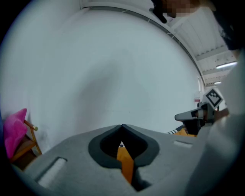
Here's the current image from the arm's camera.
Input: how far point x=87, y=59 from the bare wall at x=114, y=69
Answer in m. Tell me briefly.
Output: Roughly 0.233 m in a straight line.
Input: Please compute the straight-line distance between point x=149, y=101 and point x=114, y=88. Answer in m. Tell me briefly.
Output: About 0.322 m.
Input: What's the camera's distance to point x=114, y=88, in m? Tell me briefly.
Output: It's roughly 0.414 m from the lens.
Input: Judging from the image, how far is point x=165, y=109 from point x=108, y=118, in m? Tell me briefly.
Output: It's about 0.583 m.
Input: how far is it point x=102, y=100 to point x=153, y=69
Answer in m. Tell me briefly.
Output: Close to 0.580 m.
